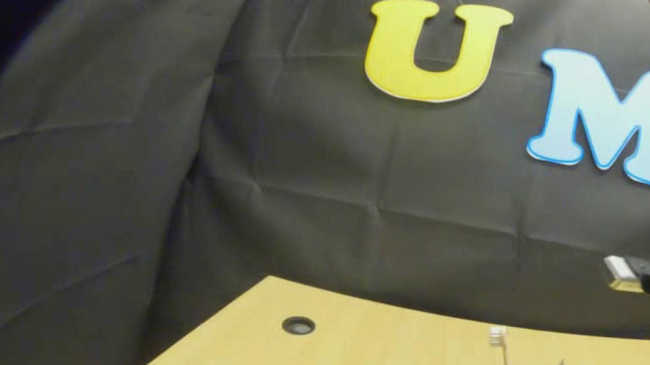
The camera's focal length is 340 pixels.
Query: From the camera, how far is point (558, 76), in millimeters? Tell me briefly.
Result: Depth: 593mm.
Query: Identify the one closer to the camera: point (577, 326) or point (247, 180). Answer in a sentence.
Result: Point (577, 326) is the nearer one.
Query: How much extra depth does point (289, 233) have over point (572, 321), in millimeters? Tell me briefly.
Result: Something like 307mm.
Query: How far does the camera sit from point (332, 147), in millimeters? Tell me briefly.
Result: Around 808mm.
